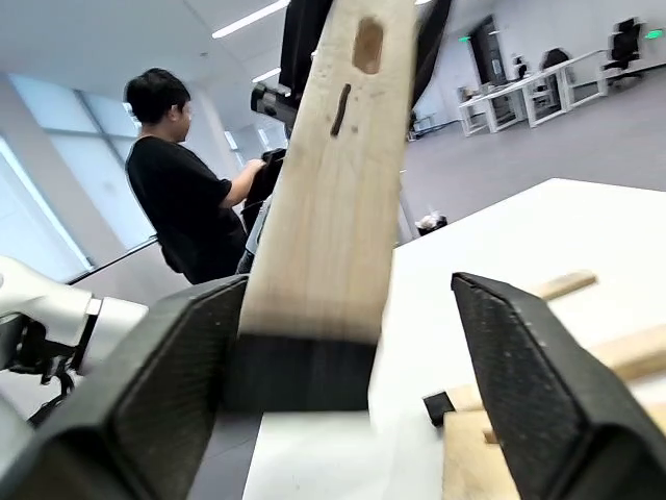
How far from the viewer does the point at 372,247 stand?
0.315 ft

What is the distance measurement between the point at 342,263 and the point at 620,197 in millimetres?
676

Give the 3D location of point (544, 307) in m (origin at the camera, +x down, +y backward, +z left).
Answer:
(0.009, -0.066, -0.041)

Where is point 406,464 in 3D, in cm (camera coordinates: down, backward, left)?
(17.4, -27.8, -5.3)

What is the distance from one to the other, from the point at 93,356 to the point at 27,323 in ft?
0.170

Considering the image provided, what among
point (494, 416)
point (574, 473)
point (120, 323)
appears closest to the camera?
point (574, 473)

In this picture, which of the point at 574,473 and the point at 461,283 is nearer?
the point at 574,473

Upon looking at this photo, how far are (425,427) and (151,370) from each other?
0.980 ft

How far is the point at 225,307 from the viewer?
7.6cm

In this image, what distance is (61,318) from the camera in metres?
0.254

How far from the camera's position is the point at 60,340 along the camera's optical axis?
0.254m

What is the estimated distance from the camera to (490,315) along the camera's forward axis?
0.242ft

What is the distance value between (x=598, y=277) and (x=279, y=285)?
1.503ft

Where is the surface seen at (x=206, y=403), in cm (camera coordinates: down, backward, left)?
(3.2, -7.4, 3.2)

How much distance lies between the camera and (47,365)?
0.826 feet

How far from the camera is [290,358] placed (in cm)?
8.2

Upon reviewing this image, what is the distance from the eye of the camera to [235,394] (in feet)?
0.262

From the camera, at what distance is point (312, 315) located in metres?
0.082

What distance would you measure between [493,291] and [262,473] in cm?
36.8

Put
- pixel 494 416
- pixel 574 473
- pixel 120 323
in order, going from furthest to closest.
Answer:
pixel 120 323 → pixel 494 416 → pixel 574 473

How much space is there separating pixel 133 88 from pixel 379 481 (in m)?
1.393

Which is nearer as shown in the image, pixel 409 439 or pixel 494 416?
pixel 494 416

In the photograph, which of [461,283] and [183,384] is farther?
[461,283]
